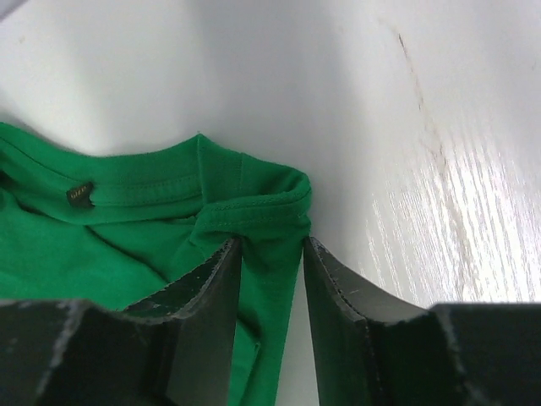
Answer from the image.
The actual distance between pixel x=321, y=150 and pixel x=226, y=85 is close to 2 inches.
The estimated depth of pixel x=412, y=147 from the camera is 6 inches.
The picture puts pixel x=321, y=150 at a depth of 6 inches.
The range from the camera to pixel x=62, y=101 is 8 inches.
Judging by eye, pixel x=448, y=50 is 5 inches from the camera.
